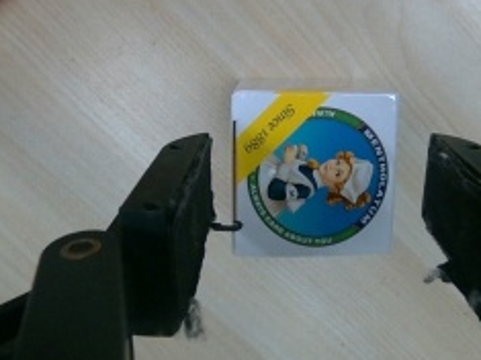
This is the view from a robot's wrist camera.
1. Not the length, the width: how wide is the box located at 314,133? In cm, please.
About 4.3 cm across.
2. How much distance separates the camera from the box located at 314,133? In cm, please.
11.6 cm from the camera.
